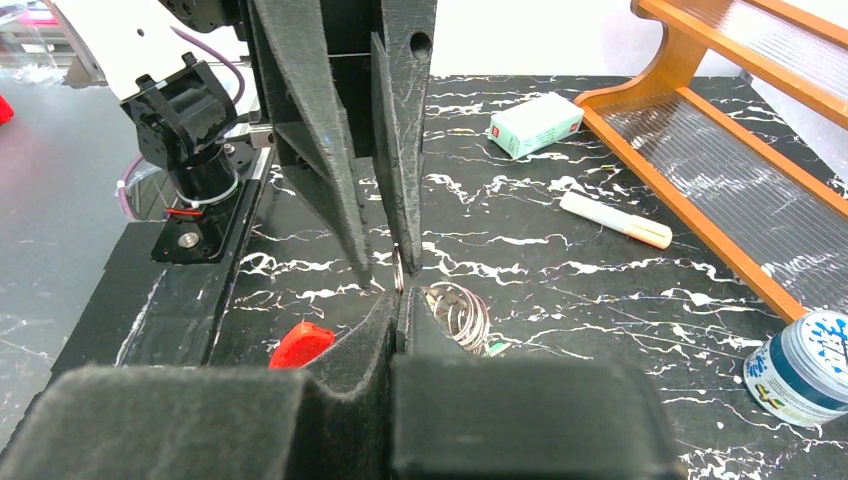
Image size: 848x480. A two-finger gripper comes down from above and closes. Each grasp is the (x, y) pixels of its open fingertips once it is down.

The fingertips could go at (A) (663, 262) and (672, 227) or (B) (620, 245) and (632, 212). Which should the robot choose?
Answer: B

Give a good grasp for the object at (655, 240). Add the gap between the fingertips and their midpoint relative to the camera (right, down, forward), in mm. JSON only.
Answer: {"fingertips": [[612, 243], [630, 210]], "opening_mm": 61, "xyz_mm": [212, -19, 464]}

